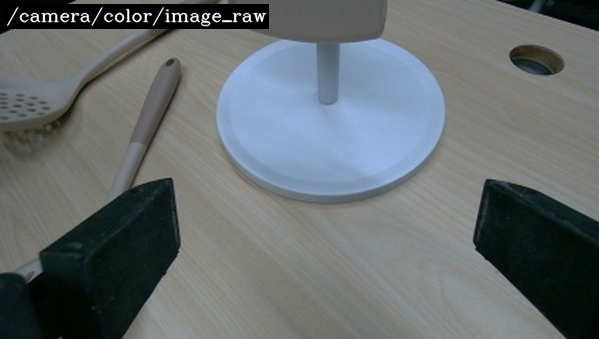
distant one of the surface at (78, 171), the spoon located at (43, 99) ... The spoon located at (43, 99)
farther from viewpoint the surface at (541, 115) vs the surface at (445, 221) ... The surface at (541, 115)
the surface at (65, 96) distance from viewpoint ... 32 centimetres
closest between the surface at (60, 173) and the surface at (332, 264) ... The surface at (332, 264)
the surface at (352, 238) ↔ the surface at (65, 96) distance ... 32 centimetres
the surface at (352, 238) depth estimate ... 22 centimetres
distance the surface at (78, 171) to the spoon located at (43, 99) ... 11 centimetres
